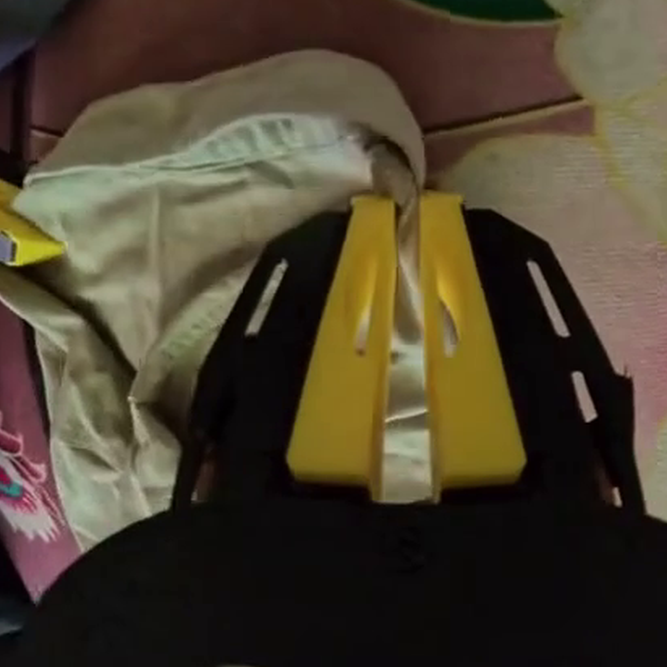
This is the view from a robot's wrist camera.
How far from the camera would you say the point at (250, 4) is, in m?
0.202 meters
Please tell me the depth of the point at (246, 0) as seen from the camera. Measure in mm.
202 millimeters
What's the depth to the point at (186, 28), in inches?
8.5 inches
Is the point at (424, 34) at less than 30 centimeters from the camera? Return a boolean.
True
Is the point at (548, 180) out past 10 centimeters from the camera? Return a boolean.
True
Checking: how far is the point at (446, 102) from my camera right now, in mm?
188 millimeters
